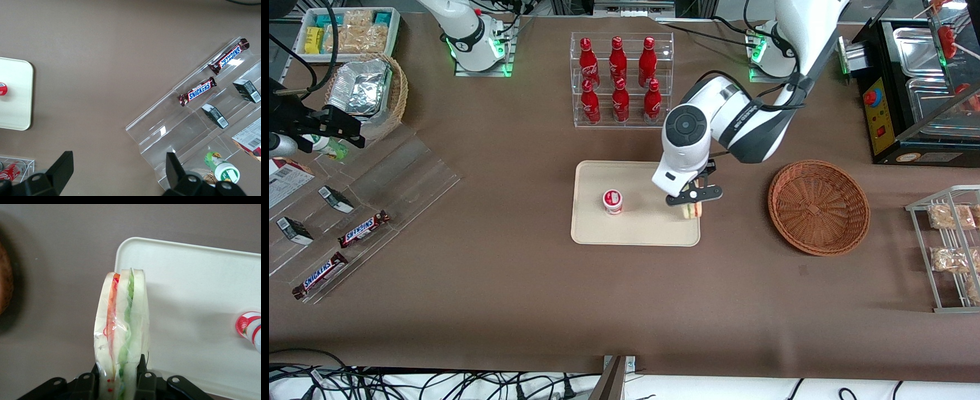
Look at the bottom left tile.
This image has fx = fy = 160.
Give the range difference of the basket located at (3, 282) relative to the sandwich located at (122, 326).
From the viewpoint, the basket located at (3, 282) is farther than the sandwich located at (122, 326) by approximately 15.3 centimeters.
Estimate, in the real 3D scene, the distance from the sandwich located at (122, 326) to the spot at pixel (182, 362).
The sandwich located at (122, 326) and the spot at pixel (182, 362) are 22.8 centimeters apart.
distance from camera to the cream tray located at (196, 306)?
Relative to the camera, the cream tray located at (196, 306) sits at a depth of 28.5 centimeters.
From this vantage point, how far off is the spot at pixel (125, 235)?
From the look of it, the spot at pixel (125, 235) is 28.5 centimeters from the camera.
Say which is nearer to the lens: the spot at pixel (55, 366) or the spot at pixel (182, 362).
Of the spot at pixel (55, 366) and the spot at pixel (182, 362), nearest the camera position is the spot at pixel (182, 362).
Check whether the distance from the camera to the spot at pixel (182, 274) exceeds 10 centimeters.
Yes.
What's the distance from my viewpoint to the spot at pixel (81, 305)?
From the look of it, the spot at pixel (81, 305) is 32.7 centimeters from the camera.
What depth would a depth sensor at the camera report for the spot at pixel (67, 278)?
From the viewpoint of this photo, the spot at pixel (67, 278) is 32.0 centimeters away.
